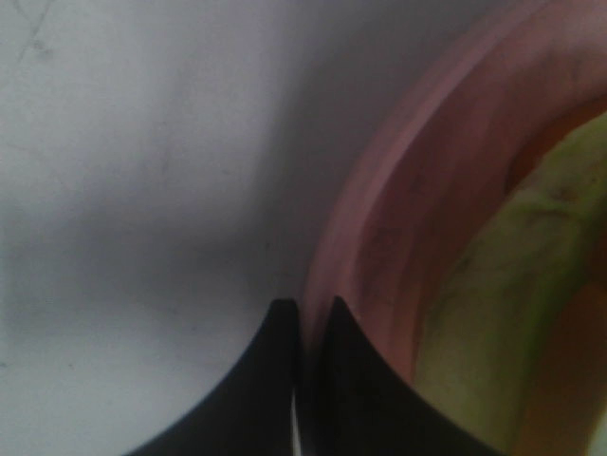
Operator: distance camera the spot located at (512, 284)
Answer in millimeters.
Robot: I'd estimate 113mm.
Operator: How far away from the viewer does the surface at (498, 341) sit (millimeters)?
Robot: That's 114mm.
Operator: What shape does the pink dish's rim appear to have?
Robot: The rim is curved, as if the dish is round.
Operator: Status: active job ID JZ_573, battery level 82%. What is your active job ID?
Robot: Your active job ID is JZ_573.
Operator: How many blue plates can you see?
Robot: You can't see any blue plates.
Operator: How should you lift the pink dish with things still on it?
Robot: Grip it firmly by the edge and keep it level so that nothing slides off.
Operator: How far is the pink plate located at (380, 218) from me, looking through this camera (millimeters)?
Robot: The pink plate located at (380, 218) sits about 114mm away.
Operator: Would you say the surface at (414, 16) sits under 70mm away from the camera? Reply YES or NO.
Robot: NO
